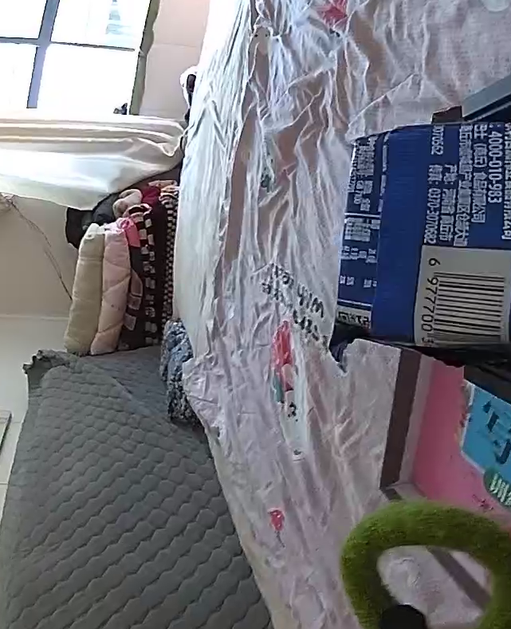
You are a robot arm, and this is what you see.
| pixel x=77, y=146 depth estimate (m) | 2.40 |
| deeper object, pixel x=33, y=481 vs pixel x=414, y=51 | pixel x=33, y=481 |
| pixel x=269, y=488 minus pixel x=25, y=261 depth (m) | -1.94 |
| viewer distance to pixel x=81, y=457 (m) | 1.29 |
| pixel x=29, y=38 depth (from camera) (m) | 2.79 |
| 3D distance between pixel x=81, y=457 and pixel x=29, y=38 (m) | 2.94 |
